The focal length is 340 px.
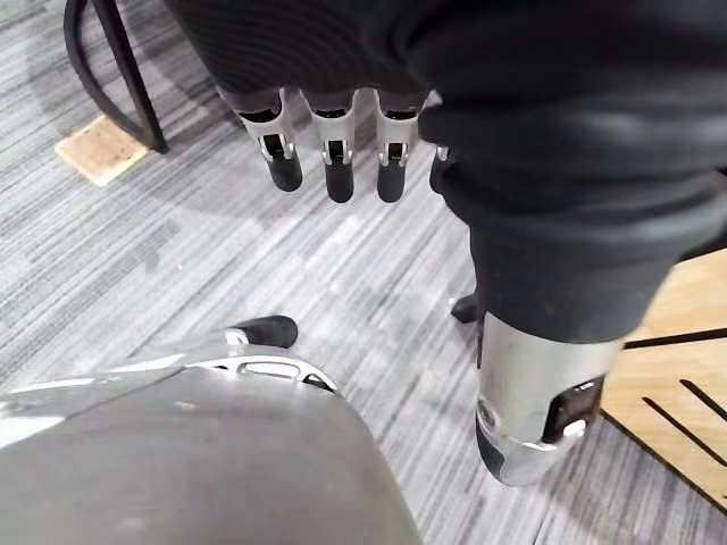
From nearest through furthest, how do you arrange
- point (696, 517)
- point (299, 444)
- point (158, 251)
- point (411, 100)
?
point (411, 100), point (299, 444), point (158, 251), point (696, 517)

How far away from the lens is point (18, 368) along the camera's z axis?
488 mm

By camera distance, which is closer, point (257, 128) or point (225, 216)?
point (257, 128)

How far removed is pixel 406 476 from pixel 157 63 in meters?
0.930

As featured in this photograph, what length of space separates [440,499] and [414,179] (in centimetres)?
63.7

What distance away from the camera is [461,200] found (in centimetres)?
6.9

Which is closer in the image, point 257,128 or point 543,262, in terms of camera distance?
point 543,262

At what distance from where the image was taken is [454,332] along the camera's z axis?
0.692 metres

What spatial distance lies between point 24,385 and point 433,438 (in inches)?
24.96

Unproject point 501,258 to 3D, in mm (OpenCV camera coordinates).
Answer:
(26, -5, 68)

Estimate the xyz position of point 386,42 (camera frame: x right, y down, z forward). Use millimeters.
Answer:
(3, -43, 62)

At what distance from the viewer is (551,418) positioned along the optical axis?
0.287ft

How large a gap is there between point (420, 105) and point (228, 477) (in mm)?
165

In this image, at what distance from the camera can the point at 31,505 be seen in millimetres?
116

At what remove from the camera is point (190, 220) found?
61.9 cm

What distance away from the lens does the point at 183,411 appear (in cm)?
18.5

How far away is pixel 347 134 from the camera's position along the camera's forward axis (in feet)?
0.517

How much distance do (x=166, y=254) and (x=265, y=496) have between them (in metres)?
0.568

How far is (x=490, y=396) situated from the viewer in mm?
94

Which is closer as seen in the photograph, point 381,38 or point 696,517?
point 381,38

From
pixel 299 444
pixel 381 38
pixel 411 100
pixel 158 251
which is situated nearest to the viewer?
pixel 381 38

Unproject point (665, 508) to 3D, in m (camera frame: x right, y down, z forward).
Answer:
(0.646, 0.497, 0.746)
